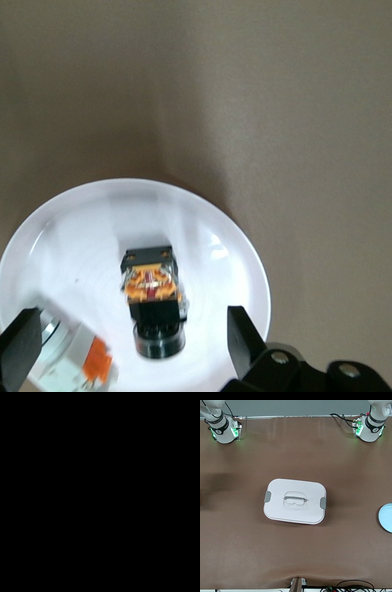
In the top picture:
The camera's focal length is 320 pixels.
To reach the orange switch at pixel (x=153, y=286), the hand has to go right.
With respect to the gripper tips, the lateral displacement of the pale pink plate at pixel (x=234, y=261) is 65 millimeters right.
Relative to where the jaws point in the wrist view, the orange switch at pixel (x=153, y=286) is 2 millimeters up.
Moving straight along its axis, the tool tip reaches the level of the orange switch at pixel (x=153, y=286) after 30 millimeters.
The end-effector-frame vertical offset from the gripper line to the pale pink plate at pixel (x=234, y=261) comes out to 11 millimeters up.
